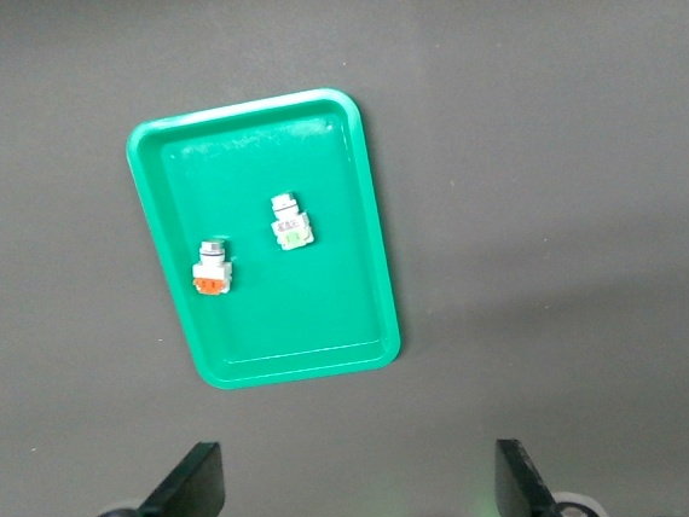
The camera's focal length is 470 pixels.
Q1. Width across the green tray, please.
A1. Somewhere near 26.3 centimetres.

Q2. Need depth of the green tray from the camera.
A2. Depth: 59.9 centimetres.

